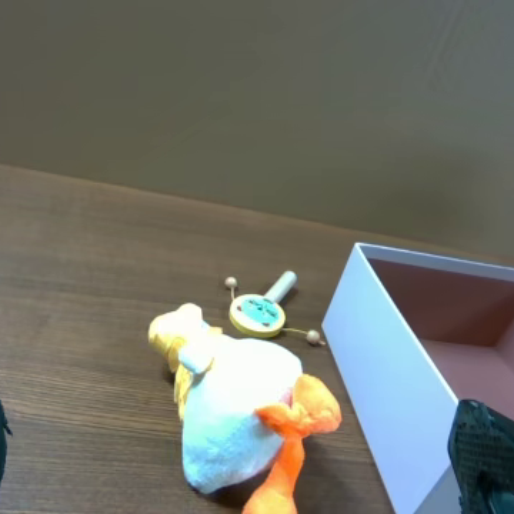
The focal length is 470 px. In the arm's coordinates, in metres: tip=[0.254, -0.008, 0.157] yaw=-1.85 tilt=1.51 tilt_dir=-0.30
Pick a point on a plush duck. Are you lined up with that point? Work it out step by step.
Plush duck: at (253, 406)
Where the gripper would land if lowered straight down: below the image
Gap right in the image ~ 0.036 m
Gap up in the image ~ 0.102 m
Image right, in the arm's axes = (cos(yaw), sin(yaw)) = (cos(-1.85), sin(-1.85)) = (-0.276, -0.961)
Image up, in the arm's axes = (-sin(yaw), cos(yaw)) = (0.961, -0.276)
Move = gap right * image right + gap up * image up = 0.036 * (-0.276, -0.961) + 0.102 * (0.961, -0.276) = (0.088, -0.063) m
Goal = tip + move = (0.254, -0.008) + (0.088, -0.063) = (0.342, -0.071) m
Length of the move = sqrt(0.088**2 + (-0.063)**2) = 0.108 m
Lined up (within 0.02 m)? 0.108 >= 0.02, so no
